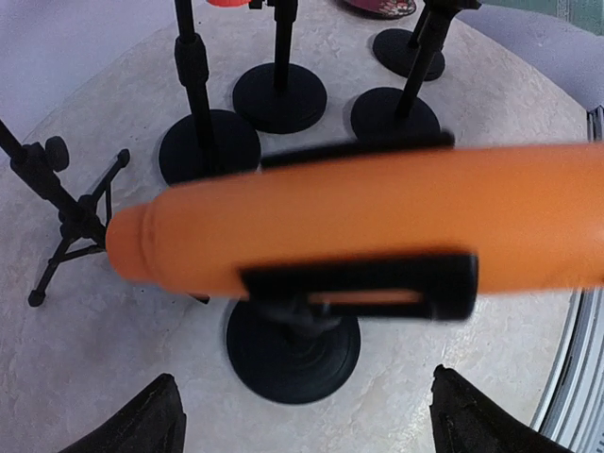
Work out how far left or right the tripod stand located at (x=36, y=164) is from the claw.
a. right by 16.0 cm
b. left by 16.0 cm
b. left by 16.0 cm
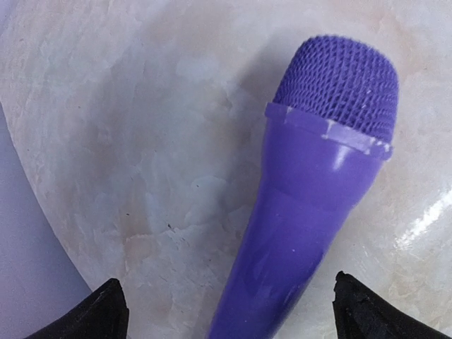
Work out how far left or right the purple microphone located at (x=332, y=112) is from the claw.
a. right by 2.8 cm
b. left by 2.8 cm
a. right by 2.8 cm
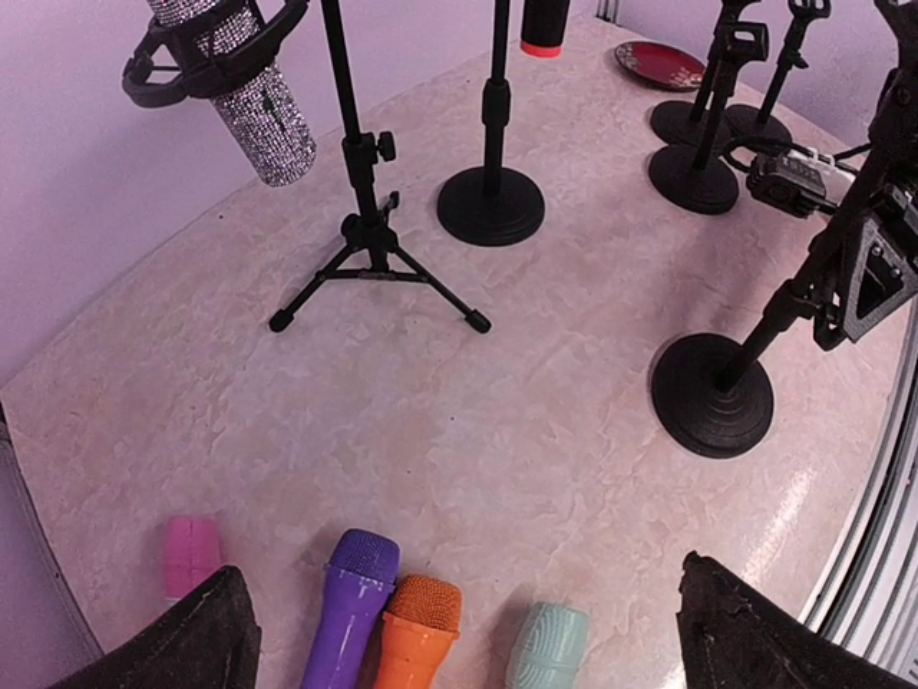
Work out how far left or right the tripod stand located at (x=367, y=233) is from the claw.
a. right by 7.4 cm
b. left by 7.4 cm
b. left by 7.4 cm
